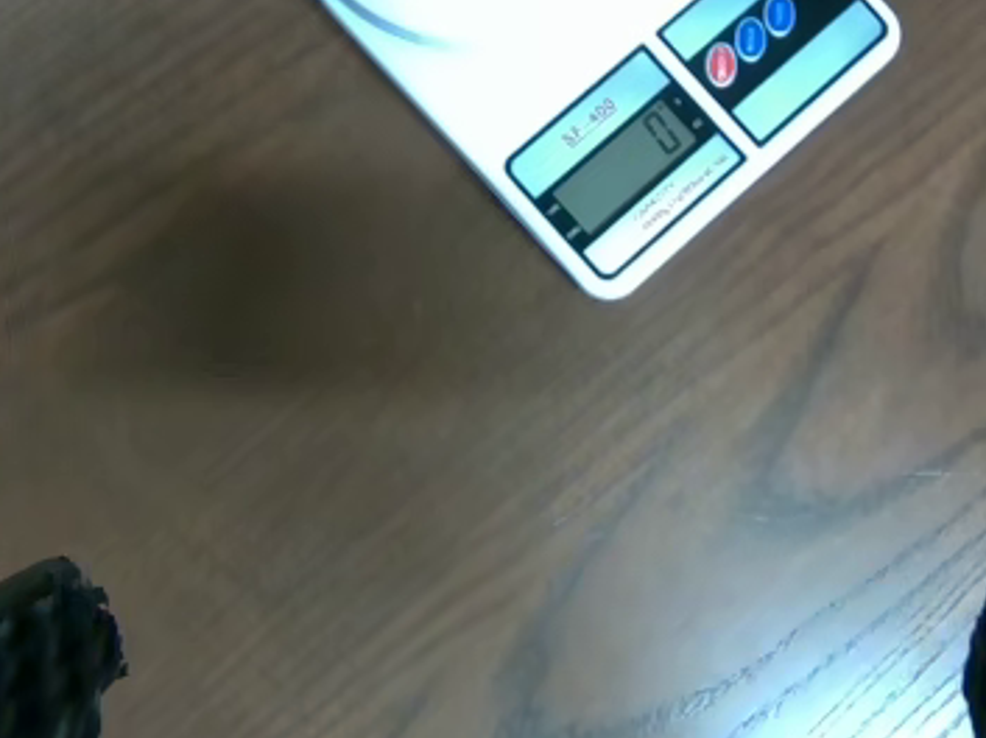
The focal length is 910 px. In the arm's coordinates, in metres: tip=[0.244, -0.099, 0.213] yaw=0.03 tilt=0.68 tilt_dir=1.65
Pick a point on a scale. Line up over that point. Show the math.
Scale: at (629, 57)
Going straight down, the gripper lands at: (566, 547)
Error right in the image: about 0.022 m
Error up in the image: about 0.168 m
Image right, in the arm's axes = (cos(yaw), sin(yaw)) = (cos(0.03), sin(0.03)) = (1.000, 0.030)
Image up, in the arm's axes = (-sin(yaw), cos(yaw)) = (-0.030, 1.000)
Move = error right * image right + error up * image up = 0.022 * (1.000, 0.030) + 0.168 * (-0.030, 1.000) = (0.017, 0.169) m
New position = tip + move = (0.244, -0.099) + (0.017, 0.169) = (0.261, 0.070) m
Length of the move = sqrt(0.017^2 + 0.169^2) = 0.170 m
Already lined up (within 0.02 m)? 0.170 >= 0.02, so no
